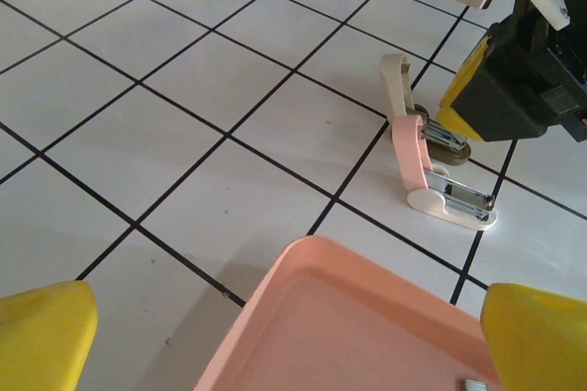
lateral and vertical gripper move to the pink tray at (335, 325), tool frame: right by 2.9 cm, then down by 12.0 cm
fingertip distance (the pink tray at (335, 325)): 15.7 cm
